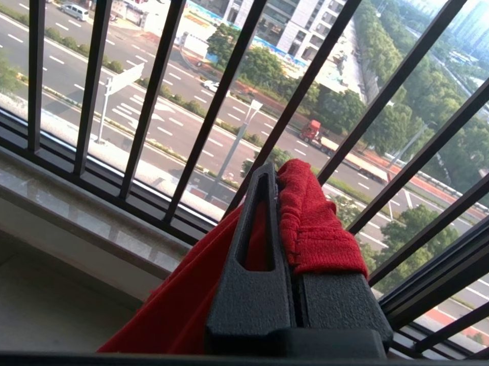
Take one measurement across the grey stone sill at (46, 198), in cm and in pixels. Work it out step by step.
Real size ≈ 11.3 cm
Endpoints: (38, 216), (57, 177)
Size in pixels = √((57 − 38)² + (216 − 177)²) = 43 px
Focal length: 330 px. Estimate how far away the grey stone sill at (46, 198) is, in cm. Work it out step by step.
Distance from the camera = focal length × real size ÷ size in pixels = 330 × 11.3 ÷ 43 = 86.7 cm
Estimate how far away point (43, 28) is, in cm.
68.9
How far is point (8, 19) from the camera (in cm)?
71.2
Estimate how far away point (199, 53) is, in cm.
63.3
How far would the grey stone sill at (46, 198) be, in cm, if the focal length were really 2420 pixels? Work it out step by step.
Distance from the camera = focal length × real size ÷ size in pixels = 2420 × 11.3 ÷ 43 = 636.0 cm
